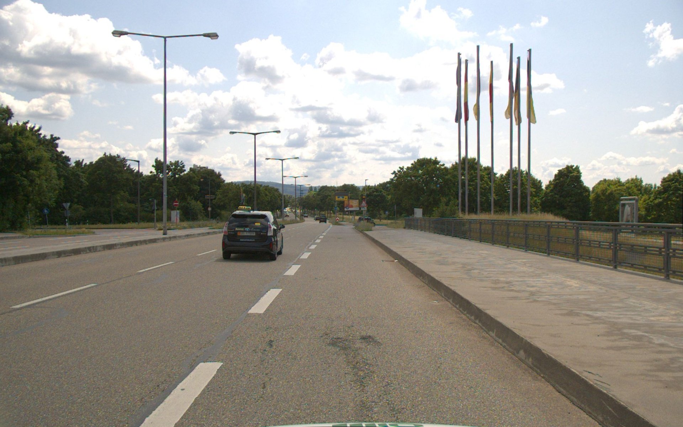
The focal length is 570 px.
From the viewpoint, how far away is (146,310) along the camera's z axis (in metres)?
8.47

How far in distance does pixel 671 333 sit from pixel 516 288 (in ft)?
12.4

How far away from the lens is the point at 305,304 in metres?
9.46

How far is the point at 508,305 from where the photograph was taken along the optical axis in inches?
327

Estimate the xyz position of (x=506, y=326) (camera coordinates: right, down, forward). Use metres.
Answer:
(1.99, 1.39, 7.20)

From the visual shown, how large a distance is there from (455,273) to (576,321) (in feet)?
18.3

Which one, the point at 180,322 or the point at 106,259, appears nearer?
the point at 180,322

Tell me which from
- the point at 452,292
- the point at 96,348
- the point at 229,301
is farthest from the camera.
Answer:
the point at 452,292

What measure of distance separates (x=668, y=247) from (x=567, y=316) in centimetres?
554

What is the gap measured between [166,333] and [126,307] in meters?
2.27

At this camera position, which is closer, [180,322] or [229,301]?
[180,322]

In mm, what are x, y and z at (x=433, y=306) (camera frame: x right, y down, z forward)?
(1436, 1520, 9523)

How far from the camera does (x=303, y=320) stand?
7.98 m

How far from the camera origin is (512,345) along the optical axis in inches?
261

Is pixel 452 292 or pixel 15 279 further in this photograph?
pixel 15 279

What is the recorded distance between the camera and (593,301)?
8.38 meters

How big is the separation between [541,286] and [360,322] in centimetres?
383

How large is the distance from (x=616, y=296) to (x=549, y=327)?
294 centimetres

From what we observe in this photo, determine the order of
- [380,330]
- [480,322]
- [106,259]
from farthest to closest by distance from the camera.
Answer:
1. [106,259]
2. [480,322]
3. [380,330]

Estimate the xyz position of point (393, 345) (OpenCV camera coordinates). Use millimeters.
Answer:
(534, 1481, 6574)

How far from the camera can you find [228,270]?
14669mm

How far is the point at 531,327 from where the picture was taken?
6.66m

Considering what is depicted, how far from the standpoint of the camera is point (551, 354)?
5.66 m
